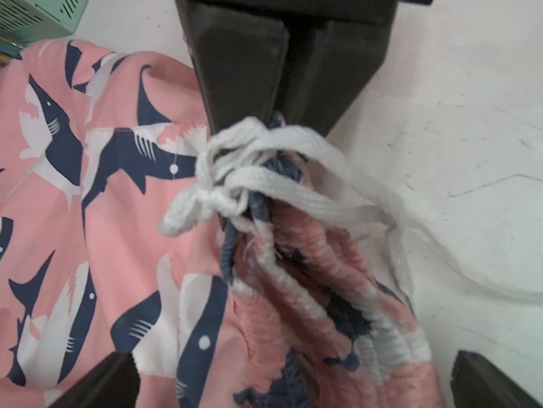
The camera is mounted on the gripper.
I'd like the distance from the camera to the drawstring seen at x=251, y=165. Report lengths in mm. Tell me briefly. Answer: It's 88 millimeters away.
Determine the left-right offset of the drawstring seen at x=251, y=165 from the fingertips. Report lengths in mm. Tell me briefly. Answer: Close to 10 millimeters to the left.
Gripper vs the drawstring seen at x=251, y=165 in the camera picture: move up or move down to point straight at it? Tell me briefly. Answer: Up.
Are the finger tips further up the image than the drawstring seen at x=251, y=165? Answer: No.
